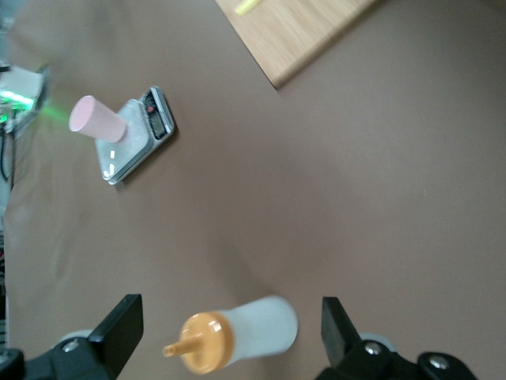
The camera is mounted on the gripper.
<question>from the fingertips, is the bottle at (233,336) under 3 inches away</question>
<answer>no</answer>
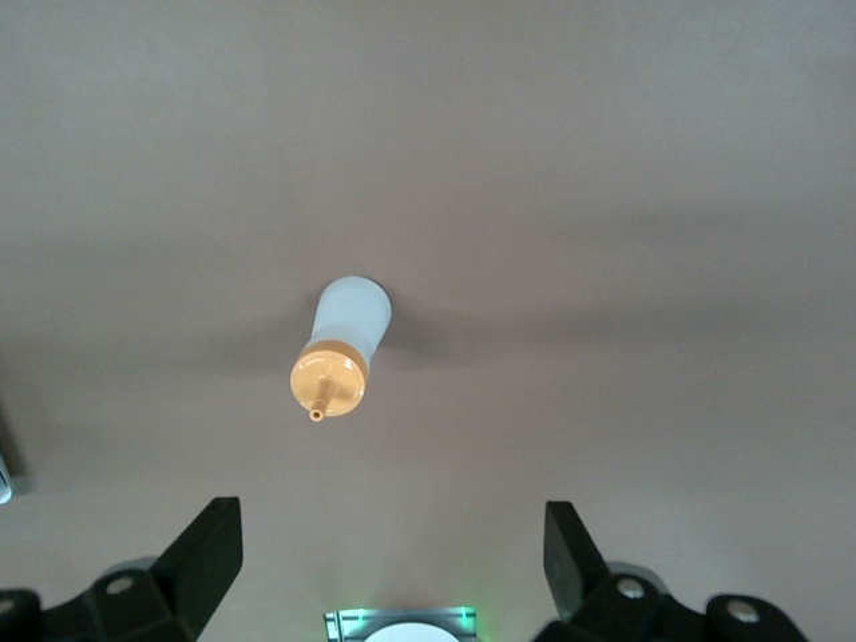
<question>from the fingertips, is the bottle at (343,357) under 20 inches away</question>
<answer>yes</answer>
